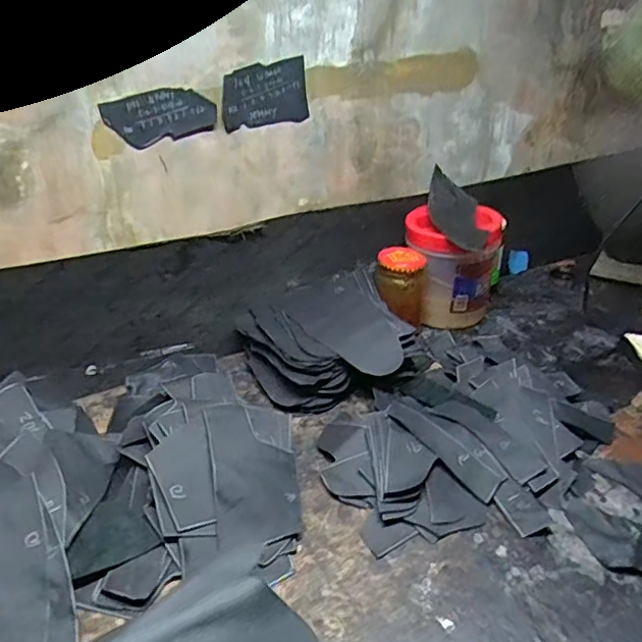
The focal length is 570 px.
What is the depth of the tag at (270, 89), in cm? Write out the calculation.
Edges: (221, 101), (305, 88)
Physical span: about 9.8 cm
Span in pixels = sqrt((305 - 221)^2 + (101 - 88)^2) = 85 px
Depth = focal length * physical span / span in pixels = 570 * 9.8 / 85 = 65.7 cm
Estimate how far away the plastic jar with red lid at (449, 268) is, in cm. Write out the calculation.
Edges: (426, 205), (426, 326)
Physical span: about 16.3 cm
Span in pixels = 326 - 205 = 121 px
Depth = focal length * physical span / span in pixels = 570 * 16.3 / 121 = 76.8 cm
